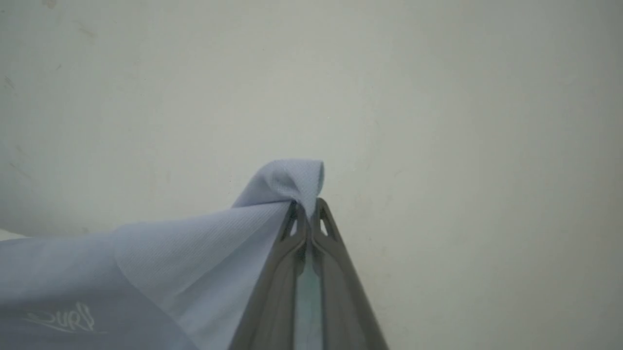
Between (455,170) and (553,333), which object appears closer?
(455,170)

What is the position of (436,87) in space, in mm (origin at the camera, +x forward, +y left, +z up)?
(262, -140, 95)

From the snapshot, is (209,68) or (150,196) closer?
(209,68)

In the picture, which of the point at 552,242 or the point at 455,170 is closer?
the point at 455,170

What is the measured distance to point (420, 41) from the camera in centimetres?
26.3

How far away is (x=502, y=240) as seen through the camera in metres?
0.276

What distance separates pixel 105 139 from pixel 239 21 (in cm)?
18.4

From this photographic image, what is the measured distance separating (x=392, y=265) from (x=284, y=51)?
26.1 centimetres

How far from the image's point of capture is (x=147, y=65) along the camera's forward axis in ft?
0.756

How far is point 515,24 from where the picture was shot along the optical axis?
25.6cm

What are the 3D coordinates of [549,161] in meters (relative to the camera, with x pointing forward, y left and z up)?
(0.270, -0.281, 0.015)

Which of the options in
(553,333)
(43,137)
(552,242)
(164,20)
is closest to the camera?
(164,20)

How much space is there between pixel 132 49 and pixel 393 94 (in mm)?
264

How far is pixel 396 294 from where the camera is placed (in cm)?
29.0

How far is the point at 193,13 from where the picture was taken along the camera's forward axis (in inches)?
8.66

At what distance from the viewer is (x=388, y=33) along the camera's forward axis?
26.4 centimetres

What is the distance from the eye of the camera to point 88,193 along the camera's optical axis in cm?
25.6

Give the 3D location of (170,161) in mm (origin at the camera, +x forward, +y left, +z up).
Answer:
(250, 146, 14)

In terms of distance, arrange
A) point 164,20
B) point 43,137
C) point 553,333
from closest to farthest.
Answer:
point 164,20 < point 43,137 < point 553,333

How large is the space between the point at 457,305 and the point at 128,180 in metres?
0.413

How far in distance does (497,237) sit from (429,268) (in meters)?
0.088

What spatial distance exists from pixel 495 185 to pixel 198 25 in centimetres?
34.7

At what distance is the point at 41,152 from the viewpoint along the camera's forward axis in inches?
9.82
